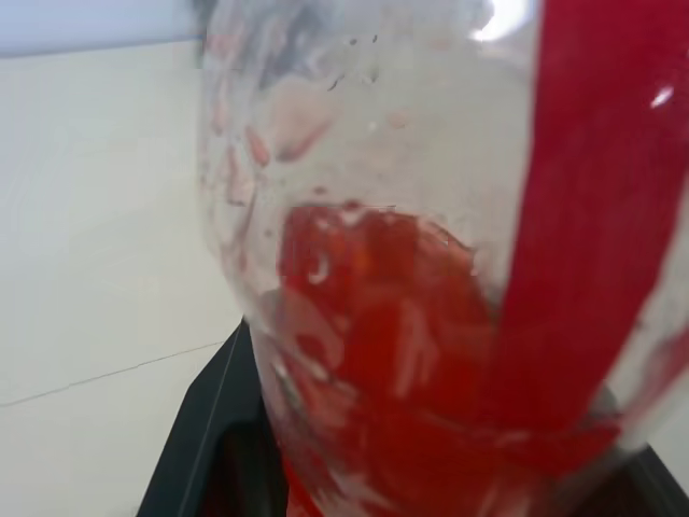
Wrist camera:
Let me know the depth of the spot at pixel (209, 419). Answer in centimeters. Roughly 6.3 cm.
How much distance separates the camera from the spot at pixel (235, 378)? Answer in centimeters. Somewhere near 6.9 cm.
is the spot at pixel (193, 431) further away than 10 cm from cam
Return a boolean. False
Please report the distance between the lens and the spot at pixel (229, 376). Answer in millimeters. Around 70 mm.
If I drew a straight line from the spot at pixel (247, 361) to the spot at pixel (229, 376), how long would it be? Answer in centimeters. Approximately 0.4 cm.
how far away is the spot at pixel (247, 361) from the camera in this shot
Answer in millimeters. About 71 mm.
